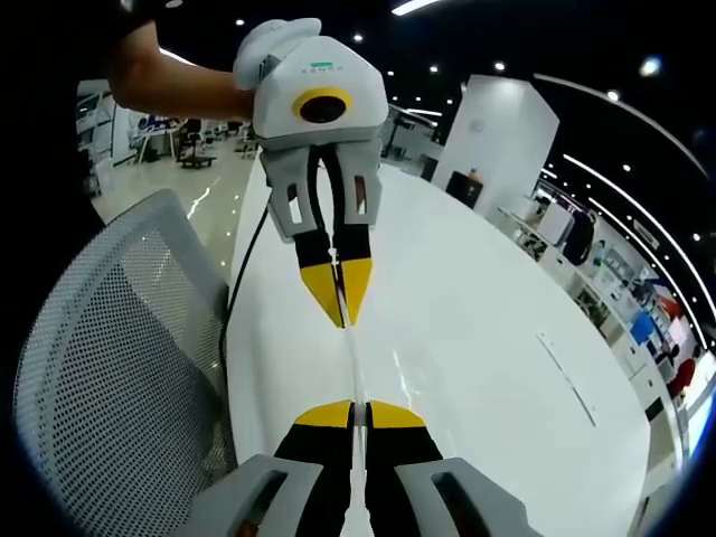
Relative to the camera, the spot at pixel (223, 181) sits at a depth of 283 centimeters.
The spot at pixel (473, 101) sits 165 centimeters from the camera.
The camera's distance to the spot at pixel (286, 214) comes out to 15 centimeters.
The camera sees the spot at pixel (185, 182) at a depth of 257 centimeters.
